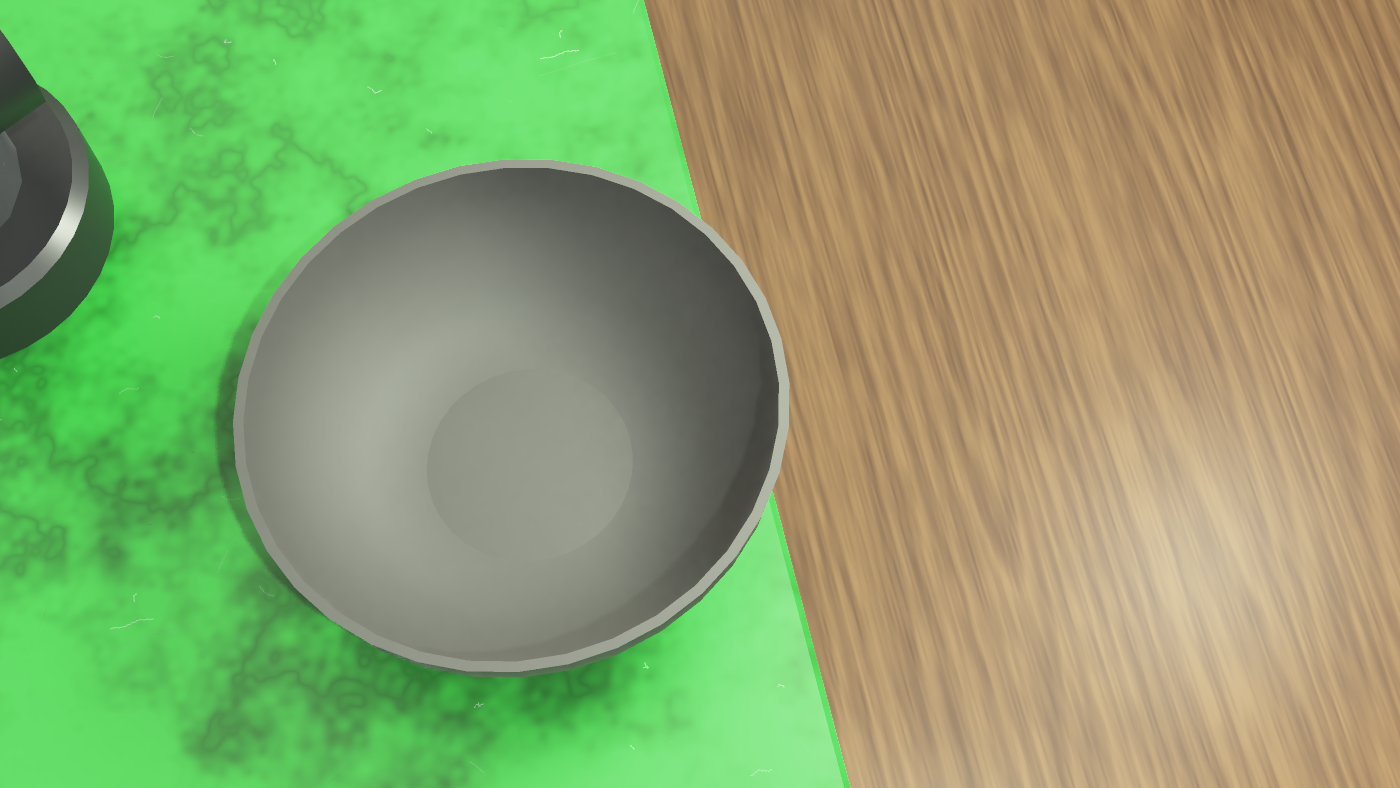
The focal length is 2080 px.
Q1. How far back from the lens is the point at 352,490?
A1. 0.632 m.

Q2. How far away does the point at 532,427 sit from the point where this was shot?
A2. 0.647 m.

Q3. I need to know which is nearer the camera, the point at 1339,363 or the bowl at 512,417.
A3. The bowl at 512,417.

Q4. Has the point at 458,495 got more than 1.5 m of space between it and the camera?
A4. No.

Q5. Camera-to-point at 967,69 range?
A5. 1.711 m.

